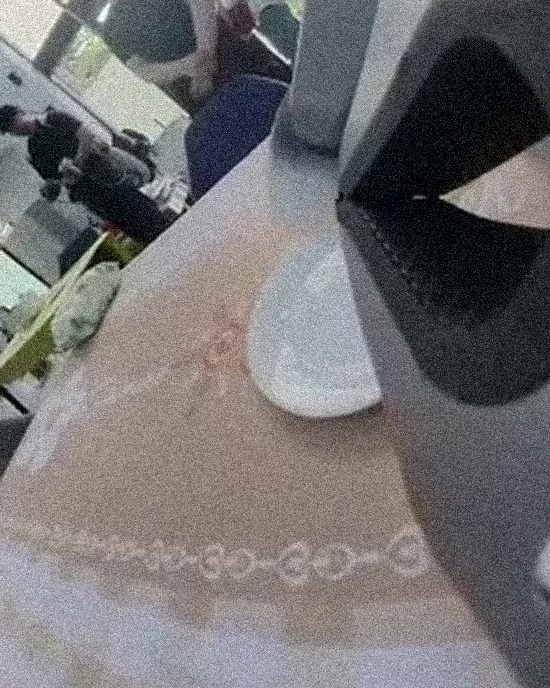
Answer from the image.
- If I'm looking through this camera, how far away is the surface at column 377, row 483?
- Maybe 16.1 cm.
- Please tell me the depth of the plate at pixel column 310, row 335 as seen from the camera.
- About 22.3 cm.
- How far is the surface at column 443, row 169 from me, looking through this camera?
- About 9.4 cm from the camera.
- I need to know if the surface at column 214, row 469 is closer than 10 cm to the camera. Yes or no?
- no
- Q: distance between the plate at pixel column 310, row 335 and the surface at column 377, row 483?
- Somewhere around 9.2 cm.
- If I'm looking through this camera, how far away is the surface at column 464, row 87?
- 6.2 cm from the camera.
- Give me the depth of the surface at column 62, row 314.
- Estimated at 54.5 cm.
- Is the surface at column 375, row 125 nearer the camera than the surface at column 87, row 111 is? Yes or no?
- yes
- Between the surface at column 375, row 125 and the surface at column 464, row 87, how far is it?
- roughly 2.3 cm
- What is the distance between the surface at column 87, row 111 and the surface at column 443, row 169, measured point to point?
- Roughly 451.9 cm in a straight line.
